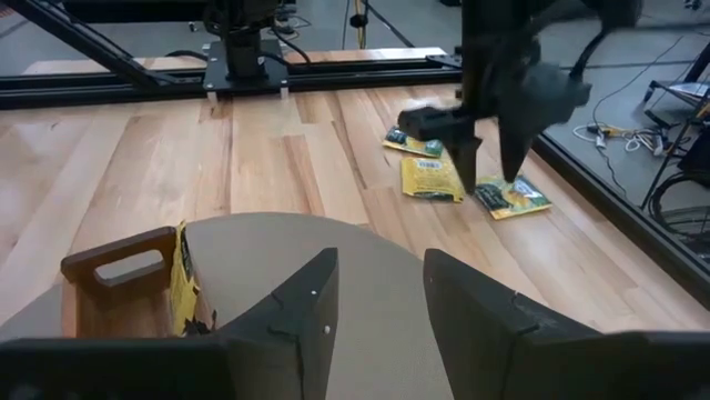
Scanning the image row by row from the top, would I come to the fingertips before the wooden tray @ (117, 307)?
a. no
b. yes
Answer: b
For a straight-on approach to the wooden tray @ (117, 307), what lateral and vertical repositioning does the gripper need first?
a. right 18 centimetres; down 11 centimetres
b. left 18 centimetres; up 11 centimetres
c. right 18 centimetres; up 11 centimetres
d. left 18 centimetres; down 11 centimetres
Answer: d
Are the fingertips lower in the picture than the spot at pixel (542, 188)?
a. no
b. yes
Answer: b
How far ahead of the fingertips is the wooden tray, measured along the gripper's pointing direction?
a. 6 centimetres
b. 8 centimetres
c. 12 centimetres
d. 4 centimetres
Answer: c
